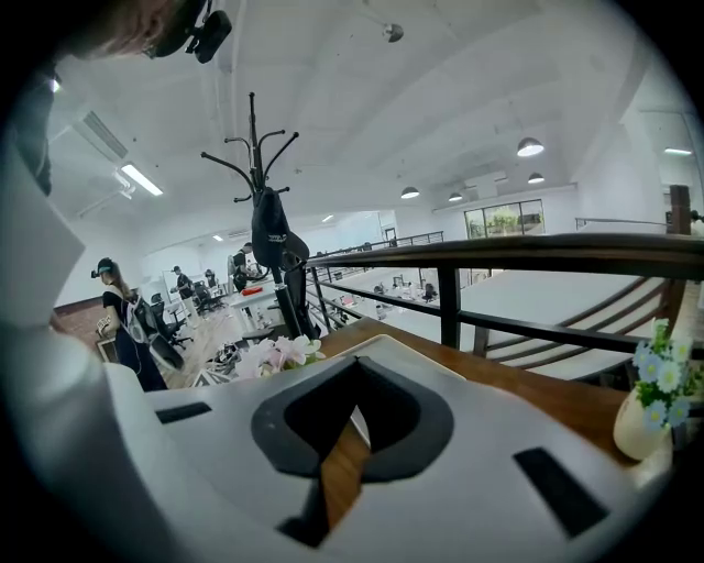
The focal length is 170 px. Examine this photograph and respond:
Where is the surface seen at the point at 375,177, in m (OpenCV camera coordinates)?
(0.564, -2.962, 4.482)

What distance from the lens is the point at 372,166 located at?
160.51 inches

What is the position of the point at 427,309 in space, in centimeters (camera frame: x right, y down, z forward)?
(25.8, 11.8, 57.4)

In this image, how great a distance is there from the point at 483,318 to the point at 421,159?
506.6cm

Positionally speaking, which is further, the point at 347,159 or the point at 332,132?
the point at 347,159

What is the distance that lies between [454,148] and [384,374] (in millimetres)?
5386

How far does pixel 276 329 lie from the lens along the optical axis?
116.6 cm

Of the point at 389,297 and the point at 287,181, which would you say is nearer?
the point at 389,297

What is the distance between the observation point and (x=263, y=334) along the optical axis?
3.307ft

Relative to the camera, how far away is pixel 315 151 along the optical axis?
3.179 m

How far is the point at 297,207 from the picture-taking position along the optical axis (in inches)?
150.08

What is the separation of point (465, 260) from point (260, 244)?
24.13 inches

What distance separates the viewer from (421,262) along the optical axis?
0.519 m

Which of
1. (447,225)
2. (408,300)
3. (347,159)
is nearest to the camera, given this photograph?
(408,300)

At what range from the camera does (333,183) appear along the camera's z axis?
157.99 inches

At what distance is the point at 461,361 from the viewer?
35.0 centimetres

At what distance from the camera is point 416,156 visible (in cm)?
376.3

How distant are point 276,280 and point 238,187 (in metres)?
4.133

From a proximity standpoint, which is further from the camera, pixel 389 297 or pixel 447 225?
pixel 447 225

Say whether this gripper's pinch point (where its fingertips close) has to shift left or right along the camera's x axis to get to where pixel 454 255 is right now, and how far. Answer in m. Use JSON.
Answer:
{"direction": "right", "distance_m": 0.278}

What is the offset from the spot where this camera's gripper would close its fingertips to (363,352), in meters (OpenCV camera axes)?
(0.027, 0.166, 0.352)

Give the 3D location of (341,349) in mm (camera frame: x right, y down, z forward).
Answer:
(-50, 240, 527)

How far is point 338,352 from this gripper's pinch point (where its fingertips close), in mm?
448

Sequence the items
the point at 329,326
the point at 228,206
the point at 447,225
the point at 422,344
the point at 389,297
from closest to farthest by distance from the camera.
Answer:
the point at 422,344
the point at 389,297
the point at 329,326
the point at 228,206
the point at 447,225

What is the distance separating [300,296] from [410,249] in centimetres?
101.2

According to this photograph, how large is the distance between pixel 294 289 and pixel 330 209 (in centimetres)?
364.3

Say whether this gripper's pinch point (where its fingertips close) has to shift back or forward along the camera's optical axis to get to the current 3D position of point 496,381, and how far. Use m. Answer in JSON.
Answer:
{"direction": "forward", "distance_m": 0.152}
